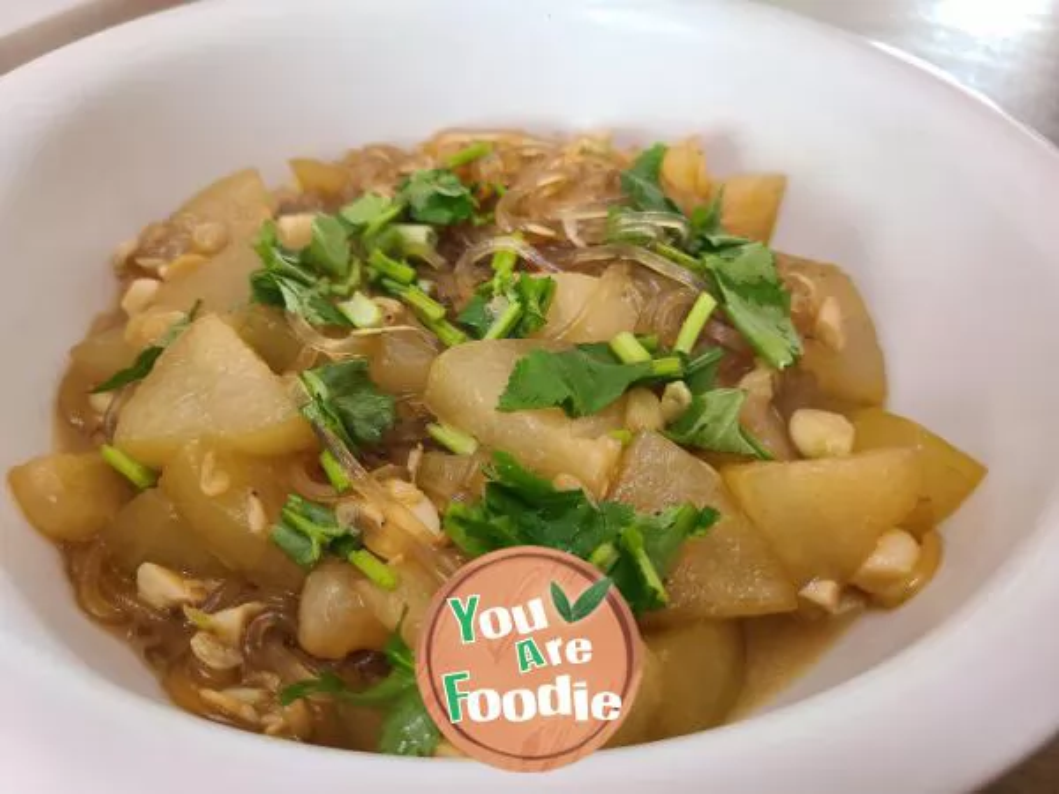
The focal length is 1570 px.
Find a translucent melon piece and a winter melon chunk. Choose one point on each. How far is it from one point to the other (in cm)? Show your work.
Translucent melon piece: pixel (826, 507), depth ≈ 29.1 cm
Winter melon chunk: pixel (210, 401), depth ≈ 30.1 cm
Offset in the image plane ≈ 11.8 cm
Depth offset = 30.1 − 29.1 = 1.0 cm
Distance = √(offset in the image plane² + depth offset²) = √(11.8² + 1.0²) = 11.8 cm
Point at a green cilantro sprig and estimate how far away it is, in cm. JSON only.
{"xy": [578, 530], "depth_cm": 28.2}
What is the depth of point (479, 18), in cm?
40.1
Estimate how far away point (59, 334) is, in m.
0.346
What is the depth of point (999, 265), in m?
0.330
